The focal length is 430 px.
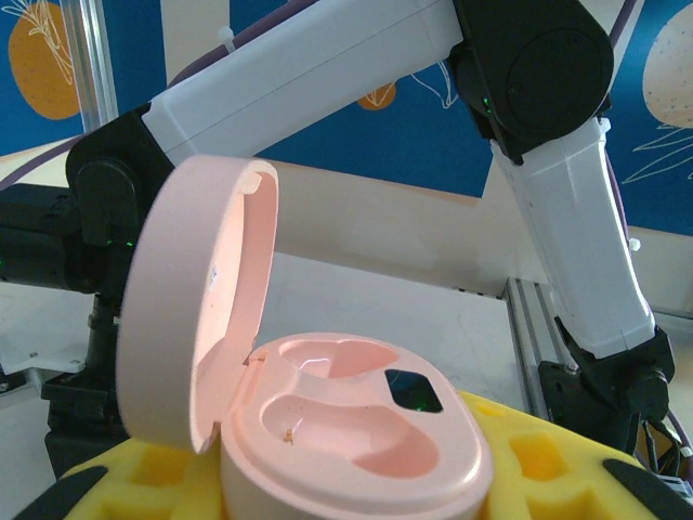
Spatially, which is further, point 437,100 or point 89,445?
point 437,100

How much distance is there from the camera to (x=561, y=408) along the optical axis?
0.436 meters

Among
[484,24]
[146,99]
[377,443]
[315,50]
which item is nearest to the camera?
[377,443]

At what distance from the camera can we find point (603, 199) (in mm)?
273

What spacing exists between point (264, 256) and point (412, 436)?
50 millimetres

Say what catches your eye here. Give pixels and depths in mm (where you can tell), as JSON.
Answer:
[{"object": "case lid", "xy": [200, 314]}, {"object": "pink charging case", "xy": [357, 423], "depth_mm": 69}]

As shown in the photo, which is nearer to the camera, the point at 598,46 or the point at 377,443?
the point at 377,443

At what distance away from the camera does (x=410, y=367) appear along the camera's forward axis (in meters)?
0.085

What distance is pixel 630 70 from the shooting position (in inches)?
21.35

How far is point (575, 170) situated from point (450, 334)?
0.334m

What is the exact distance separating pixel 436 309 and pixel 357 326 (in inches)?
4.99

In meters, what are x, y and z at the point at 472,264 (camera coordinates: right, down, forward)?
(0.210, 0.009, 0.712)

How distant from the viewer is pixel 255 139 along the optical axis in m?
0.247

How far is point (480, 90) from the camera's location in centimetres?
24.6

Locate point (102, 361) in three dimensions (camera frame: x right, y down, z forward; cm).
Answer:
(-16.4, 6.8, 28.4)

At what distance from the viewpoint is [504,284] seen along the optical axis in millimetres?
716

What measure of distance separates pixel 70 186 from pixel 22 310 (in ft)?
1.157

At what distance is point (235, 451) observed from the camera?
61mm
